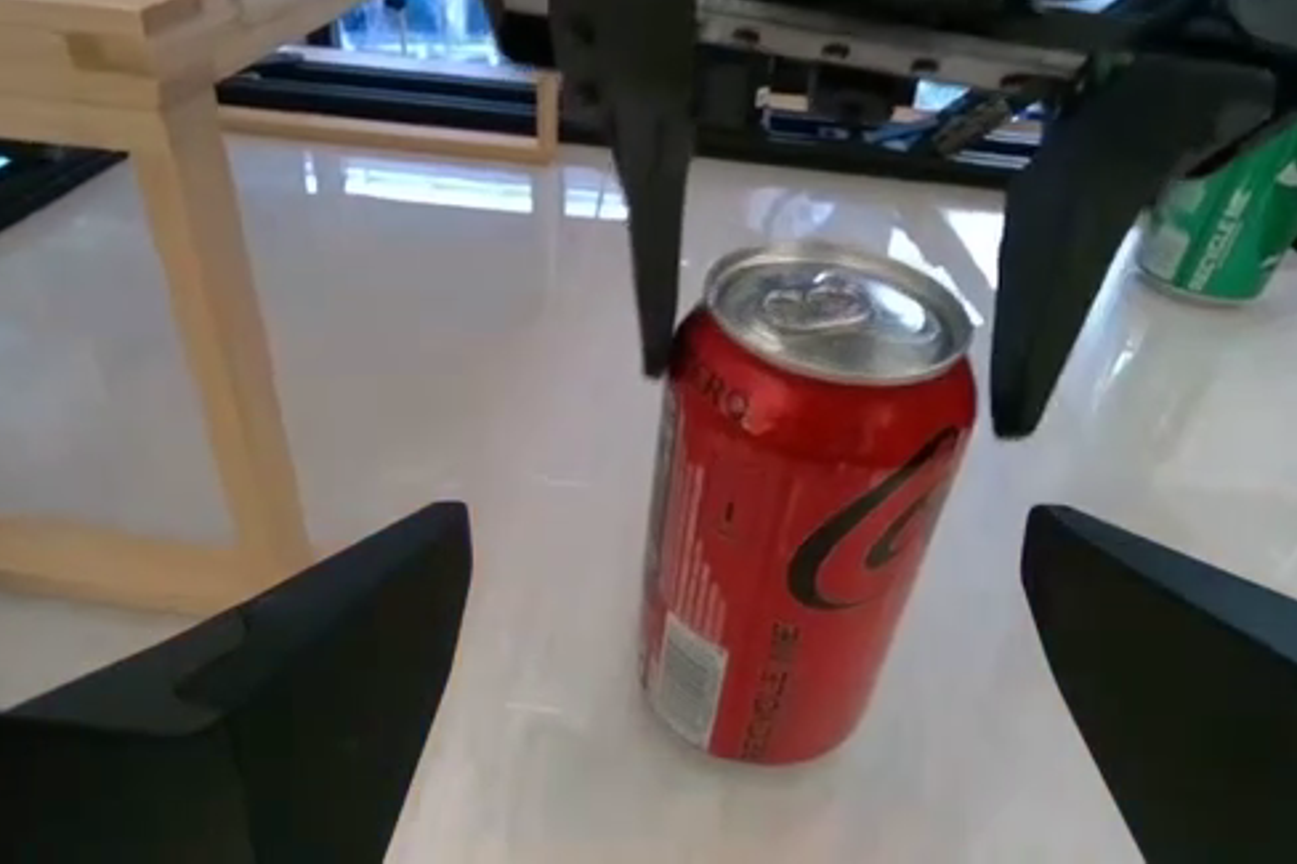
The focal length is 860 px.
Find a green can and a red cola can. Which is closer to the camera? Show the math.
Green can: at (1226, 221), depth ≈ 42.8 cm
Red cola can: at (819, 410), depth ≈ 15.6 cm
Comparison: 15.6 < 42.8
Answer: red cola can
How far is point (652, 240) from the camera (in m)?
0.179
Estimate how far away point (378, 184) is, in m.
0.507
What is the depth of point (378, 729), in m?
0.081
